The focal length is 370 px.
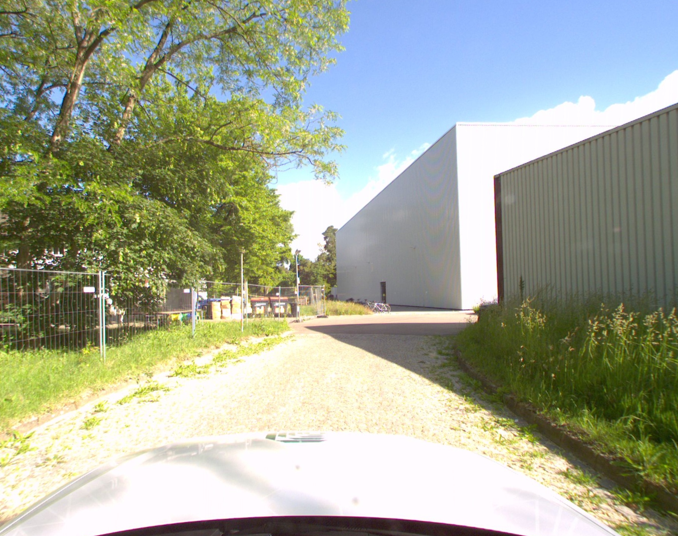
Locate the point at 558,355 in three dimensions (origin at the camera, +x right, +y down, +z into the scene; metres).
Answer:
(3.00, 1.23, 5.56)

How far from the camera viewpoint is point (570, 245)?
1147cm

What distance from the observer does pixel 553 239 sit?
1205cm

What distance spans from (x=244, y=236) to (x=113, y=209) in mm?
21450

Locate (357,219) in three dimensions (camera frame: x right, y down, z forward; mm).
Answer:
(2390, -7595, 61443)

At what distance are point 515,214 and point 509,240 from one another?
3.01ft

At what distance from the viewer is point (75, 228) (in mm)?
7569

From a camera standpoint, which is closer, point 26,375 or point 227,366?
point 26,375

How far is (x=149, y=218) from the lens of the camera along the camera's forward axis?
733 centimetres

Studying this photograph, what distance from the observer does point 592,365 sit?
500 cm

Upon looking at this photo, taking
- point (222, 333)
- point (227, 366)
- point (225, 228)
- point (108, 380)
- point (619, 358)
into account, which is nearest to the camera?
point (619, 358)

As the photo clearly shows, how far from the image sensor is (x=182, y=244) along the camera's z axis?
791cm

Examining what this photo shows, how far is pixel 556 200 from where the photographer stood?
12.0 meters

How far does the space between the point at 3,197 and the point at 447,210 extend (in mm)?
30106

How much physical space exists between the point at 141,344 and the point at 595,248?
11664mm

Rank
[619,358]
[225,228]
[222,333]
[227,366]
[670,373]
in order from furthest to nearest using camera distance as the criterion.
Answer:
1. [225,228]
2. [222,333]
3. [227,366]
4. [619,358]
5. [670,373]

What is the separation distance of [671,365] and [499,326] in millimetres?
2862

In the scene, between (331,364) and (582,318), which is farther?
(331,364)

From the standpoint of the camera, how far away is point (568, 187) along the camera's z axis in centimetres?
1159

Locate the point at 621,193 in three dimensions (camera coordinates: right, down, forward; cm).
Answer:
(669, -173, 1004)

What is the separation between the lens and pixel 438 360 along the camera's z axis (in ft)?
29.1

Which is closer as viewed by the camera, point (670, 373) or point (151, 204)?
point (670, 373)

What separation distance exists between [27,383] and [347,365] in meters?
5.52
